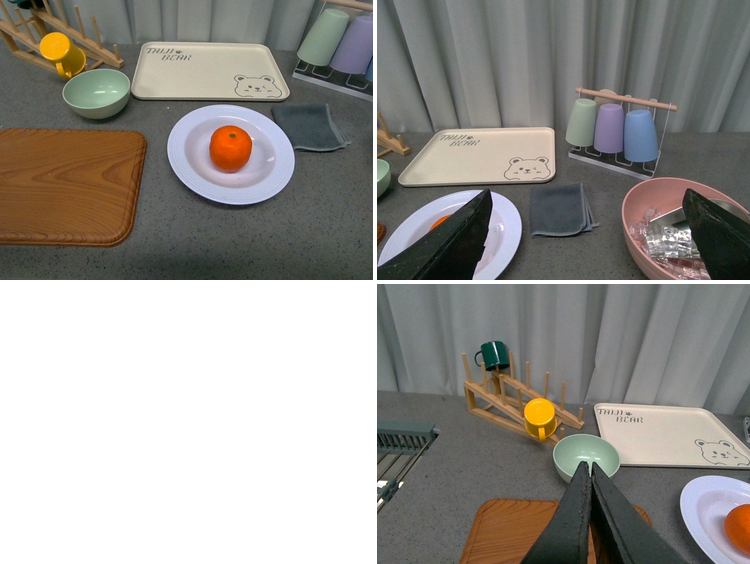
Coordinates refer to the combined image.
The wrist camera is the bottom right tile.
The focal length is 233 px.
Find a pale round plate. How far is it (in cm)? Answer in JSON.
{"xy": [703, 508], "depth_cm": 43.0}
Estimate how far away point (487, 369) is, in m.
0.680
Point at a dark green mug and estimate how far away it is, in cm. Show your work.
Position in the image: (493, 354)
Edges: (490, 342), (493, 369)
Apparent span = sqrt((493 - 490)^2 + (369 - 342)^2) = 27 px
Physical span: about 7.5 cm
Distance from the camera = focal length * physical span / apparent span = 233 * 7.5 / 27 = 64.7 cm
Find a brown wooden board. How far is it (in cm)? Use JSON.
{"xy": [512, 528], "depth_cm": 37.6}
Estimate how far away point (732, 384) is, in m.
0.718
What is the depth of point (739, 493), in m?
0.449
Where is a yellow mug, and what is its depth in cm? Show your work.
Position in the image: (539, 417)
Edges: (536, 398), (545, 441)
Apparent span = sqrt((545 - 536)^2 + (441 - 398)^2) = 44 px
Physical span: about 9.5 cm
Distance from the camera = focal length * physical span / apparent span = 233 * 9.5 / 44 = 50.3 cm
